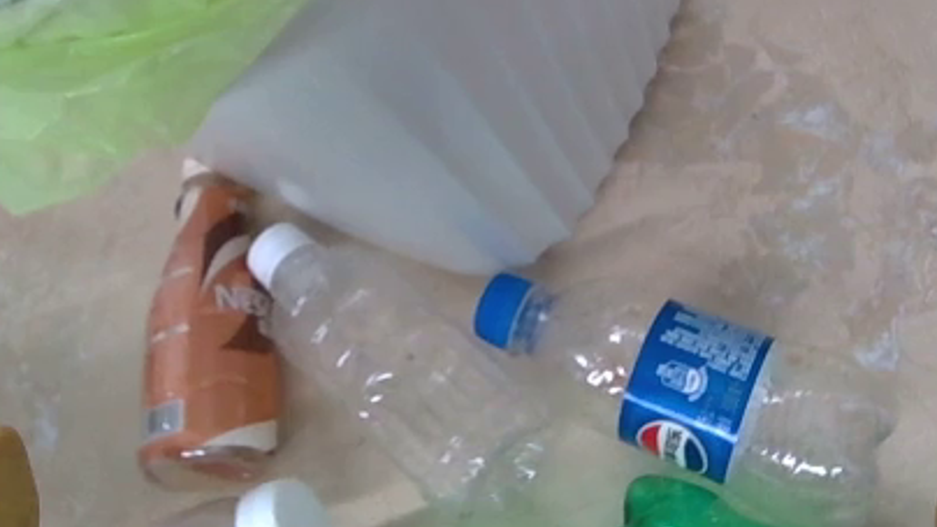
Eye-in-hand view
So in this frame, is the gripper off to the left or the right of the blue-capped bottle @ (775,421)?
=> left
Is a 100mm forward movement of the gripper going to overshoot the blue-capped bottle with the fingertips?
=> No
